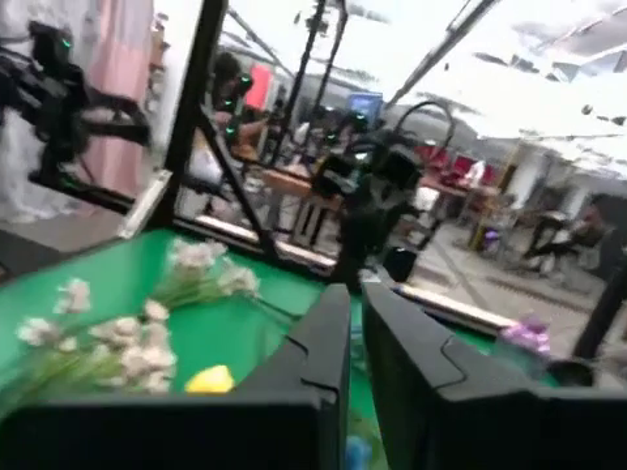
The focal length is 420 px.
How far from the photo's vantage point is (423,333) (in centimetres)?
7.4

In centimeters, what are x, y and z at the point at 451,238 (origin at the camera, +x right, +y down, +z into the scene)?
(187.5, 4.3, 576.4)

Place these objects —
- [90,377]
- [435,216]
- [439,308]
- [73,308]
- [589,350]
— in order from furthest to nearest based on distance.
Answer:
1. [589,350]
2. [439,308]
3. [435,216]
4. [73,308]
5. [90,377]

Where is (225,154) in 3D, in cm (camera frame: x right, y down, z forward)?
(-16.2, -14.8, 77.4)

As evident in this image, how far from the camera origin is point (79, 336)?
0.399 metres

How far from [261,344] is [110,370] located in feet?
0.616

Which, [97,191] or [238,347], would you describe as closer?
[238,347]

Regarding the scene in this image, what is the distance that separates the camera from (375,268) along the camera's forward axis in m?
0.786

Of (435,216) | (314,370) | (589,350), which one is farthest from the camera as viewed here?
(589,350)

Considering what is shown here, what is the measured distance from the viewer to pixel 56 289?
0.474 meters

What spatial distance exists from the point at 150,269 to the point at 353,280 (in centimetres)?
34.5

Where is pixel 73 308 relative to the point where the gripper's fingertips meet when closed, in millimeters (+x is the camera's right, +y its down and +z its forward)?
(-253, 57, 315)

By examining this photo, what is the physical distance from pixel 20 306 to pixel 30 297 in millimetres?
22

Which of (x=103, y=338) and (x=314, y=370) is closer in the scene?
(x=314, y=370)

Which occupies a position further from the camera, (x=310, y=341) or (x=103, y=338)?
(x=103, y=338)

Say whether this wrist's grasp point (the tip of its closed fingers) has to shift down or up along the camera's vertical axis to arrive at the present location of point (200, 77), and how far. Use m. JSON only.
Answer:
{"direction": "up", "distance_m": 0.292}

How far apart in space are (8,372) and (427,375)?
0.385 meters

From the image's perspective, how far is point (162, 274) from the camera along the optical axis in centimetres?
60.0

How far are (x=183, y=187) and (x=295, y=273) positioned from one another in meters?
0.270

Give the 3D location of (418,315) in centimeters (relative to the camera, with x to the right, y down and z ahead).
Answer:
(2.1, 1.6, 8.3)

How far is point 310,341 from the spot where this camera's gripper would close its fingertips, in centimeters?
3.9

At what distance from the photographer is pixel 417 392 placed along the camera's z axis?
66 millimetres

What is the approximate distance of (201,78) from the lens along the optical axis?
0.731 m

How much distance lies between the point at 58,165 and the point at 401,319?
3.041ft

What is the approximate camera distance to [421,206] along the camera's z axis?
60.2cm

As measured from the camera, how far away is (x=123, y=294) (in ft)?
1.670

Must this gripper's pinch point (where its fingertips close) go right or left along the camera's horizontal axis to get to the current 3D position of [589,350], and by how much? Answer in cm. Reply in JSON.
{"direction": "right", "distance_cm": 172.9}
